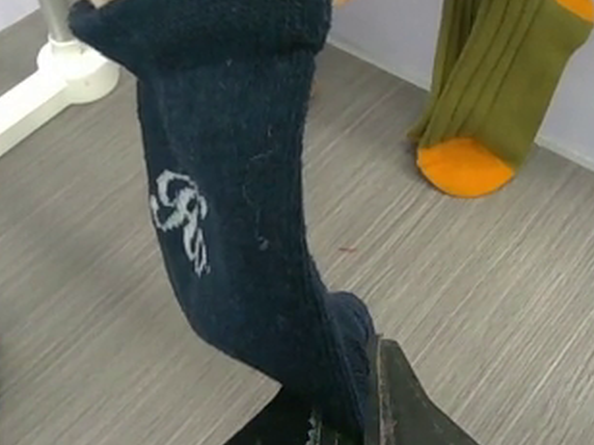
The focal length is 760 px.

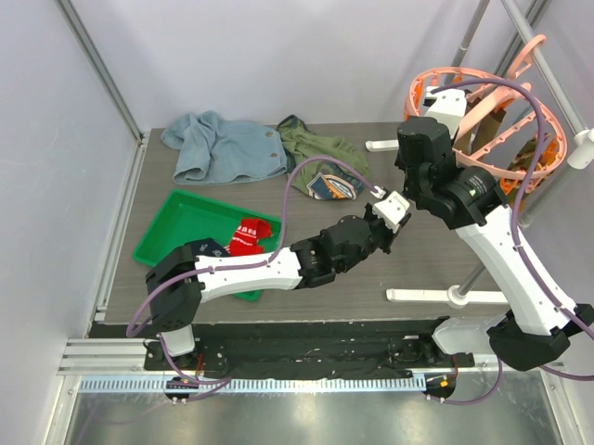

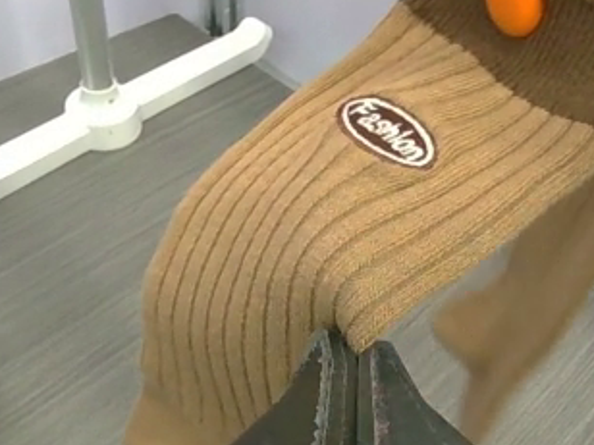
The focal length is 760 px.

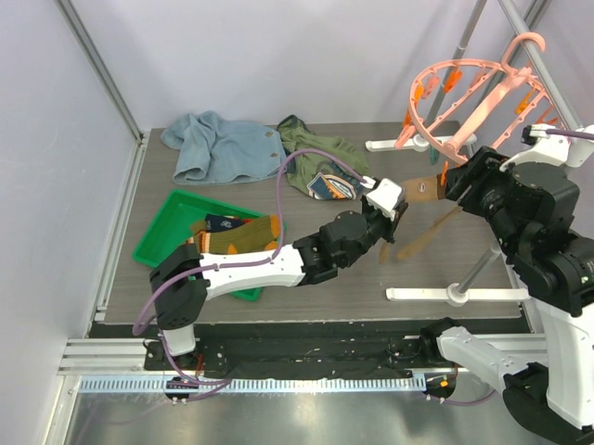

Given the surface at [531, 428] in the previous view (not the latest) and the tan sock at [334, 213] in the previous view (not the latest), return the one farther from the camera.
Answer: The surface at [531, 428] in the previous view (not the latest)
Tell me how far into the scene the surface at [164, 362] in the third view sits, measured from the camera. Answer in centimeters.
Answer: 17.7 centimeters
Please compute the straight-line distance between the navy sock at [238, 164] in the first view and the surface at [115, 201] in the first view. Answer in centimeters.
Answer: 47.1 centimeters
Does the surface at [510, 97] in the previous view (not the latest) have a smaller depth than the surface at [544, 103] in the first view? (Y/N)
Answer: Y
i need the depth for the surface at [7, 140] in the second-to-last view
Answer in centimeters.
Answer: 63.5 centimeters
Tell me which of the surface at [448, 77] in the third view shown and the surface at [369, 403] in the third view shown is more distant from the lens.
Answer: The surface at [448, 77] in the third view shown
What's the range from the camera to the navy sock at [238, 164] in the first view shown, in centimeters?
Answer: 9.7 centimeters
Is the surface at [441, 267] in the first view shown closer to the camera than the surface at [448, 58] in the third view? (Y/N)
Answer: N
